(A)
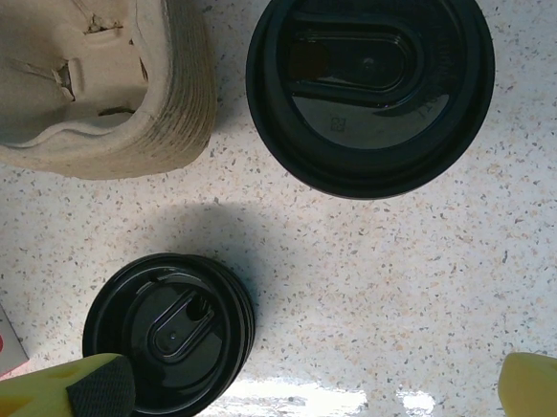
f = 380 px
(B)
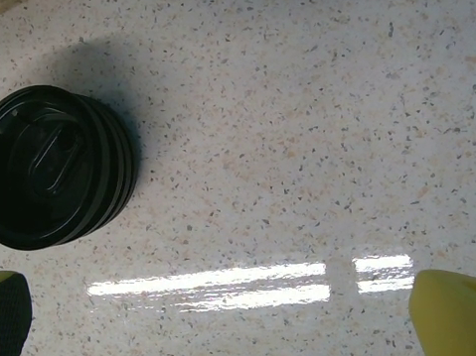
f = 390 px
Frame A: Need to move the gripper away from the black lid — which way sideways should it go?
left
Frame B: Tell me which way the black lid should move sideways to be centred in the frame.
right
